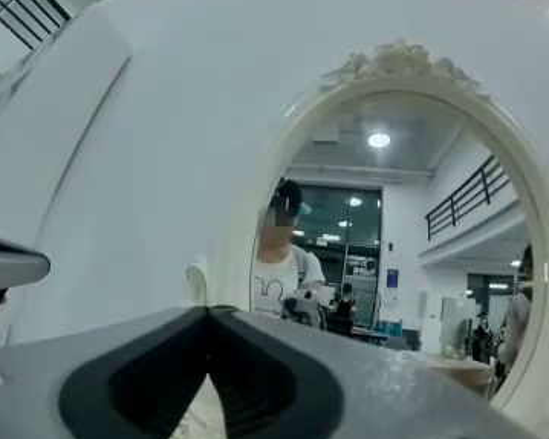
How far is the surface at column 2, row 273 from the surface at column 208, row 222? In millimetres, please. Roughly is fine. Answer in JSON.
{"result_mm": 306}

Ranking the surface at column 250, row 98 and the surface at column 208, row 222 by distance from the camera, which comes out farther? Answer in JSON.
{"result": "surface at column 250, row 98"}

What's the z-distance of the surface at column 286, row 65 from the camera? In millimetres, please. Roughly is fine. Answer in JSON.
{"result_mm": 479}

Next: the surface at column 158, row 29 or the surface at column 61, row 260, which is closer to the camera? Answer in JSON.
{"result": "surface at column 61, row 260"}

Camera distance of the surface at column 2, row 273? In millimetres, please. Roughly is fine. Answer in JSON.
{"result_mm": 113}

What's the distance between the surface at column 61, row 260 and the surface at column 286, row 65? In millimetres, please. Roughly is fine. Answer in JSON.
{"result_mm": 730}

